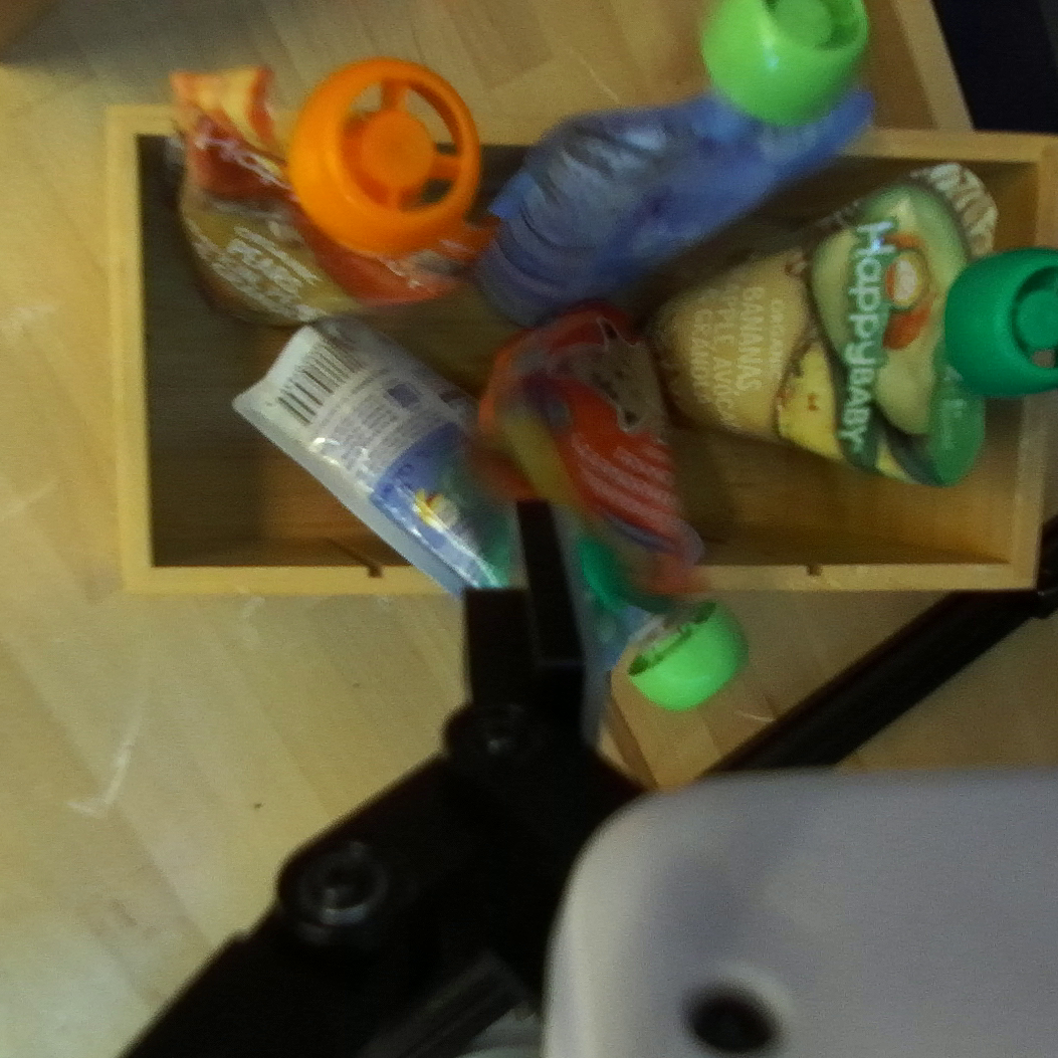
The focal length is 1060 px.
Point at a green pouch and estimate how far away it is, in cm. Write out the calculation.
Position in the image: (811, 363)
Edges: (820, 220), (959, 479)
Size in the image = sqrt((959 - 820)^2 + (479 - 220)^2) = 294 px
Physical size: about 7.7 cm
Distance from the camera = focal length * physical size / size in the image = 1060 * 7.7 / 294 = 27.8 cm
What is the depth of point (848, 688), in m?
0.420
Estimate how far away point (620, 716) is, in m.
0.400
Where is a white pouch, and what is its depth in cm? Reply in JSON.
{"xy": [368, 433], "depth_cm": 28.9}
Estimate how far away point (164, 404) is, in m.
0.325
